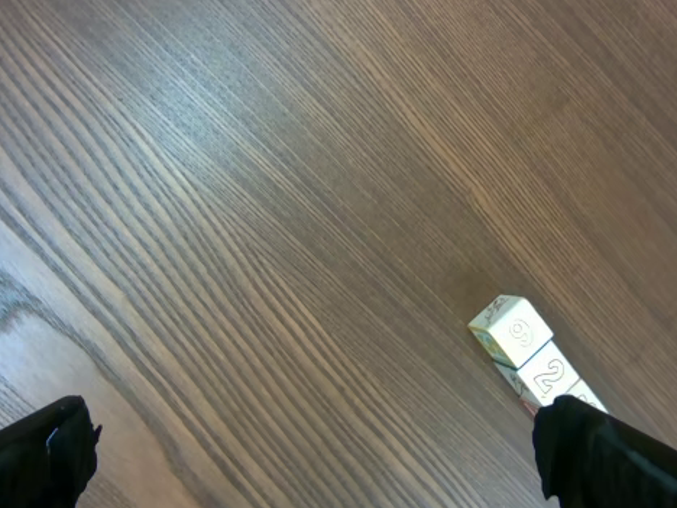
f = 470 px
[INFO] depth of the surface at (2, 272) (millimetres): 252
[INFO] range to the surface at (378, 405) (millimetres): 289
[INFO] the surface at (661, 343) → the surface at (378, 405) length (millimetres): 203
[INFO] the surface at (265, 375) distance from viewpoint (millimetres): 277
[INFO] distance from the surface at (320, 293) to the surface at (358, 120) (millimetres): 108
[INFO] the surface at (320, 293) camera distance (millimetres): 284
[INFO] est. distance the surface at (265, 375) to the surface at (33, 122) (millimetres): 195
